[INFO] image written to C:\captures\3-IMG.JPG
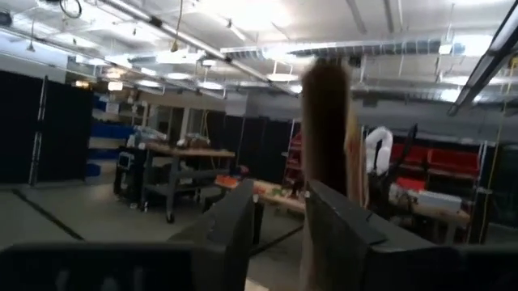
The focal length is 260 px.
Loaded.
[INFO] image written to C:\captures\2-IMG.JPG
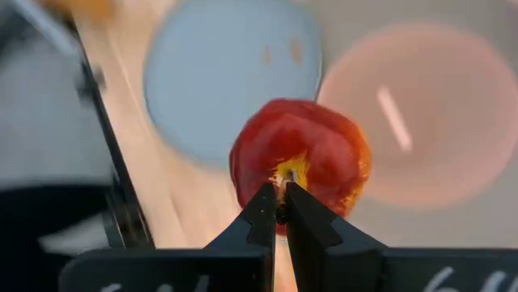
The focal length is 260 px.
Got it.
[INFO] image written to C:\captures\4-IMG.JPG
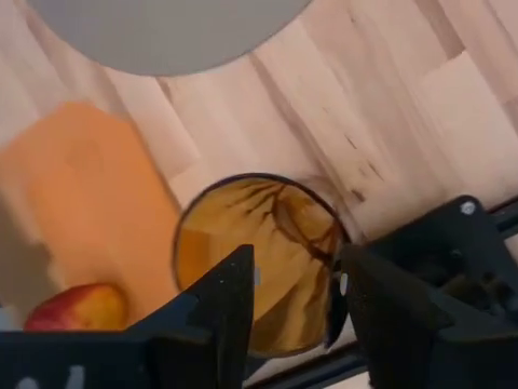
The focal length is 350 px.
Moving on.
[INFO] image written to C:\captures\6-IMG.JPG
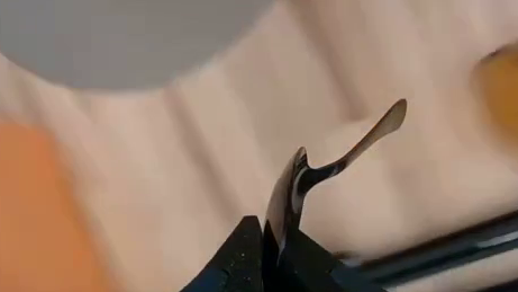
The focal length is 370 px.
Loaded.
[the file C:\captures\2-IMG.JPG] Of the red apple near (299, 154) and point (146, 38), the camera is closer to the red apple near (299, 154).
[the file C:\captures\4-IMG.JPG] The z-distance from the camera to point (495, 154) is 0.27 m.
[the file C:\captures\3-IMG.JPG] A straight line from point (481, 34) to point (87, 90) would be 5.61 m long.
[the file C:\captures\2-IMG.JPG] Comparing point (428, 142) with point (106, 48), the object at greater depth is point (106, 48).
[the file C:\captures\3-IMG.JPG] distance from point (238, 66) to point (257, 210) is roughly 2.58 m
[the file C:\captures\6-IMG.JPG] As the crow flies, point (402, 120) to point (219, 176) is 0.16 m.
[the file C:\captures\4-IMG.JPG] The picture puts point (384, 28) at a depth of 0.27 m.
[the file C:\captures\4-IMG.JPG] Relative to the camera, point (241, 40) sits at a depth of 0.31 m.
